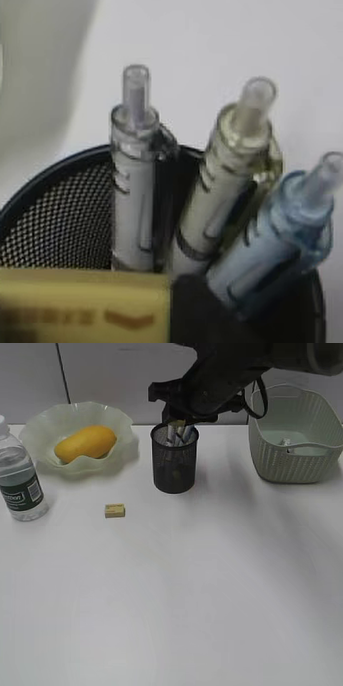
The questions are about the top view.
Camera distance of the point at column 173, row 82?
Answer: approx. 0.270 meters
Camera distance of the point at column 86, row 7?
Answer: approx. 0.289 meters
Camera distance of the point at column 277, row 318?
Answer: approx. 0.154 meters
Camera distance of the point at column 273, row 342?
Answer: approx. 0.153 meters
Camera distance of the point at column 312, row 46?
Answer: approx. 0.264 meters
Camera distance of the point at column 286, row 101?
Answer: approx. 0.259 meters
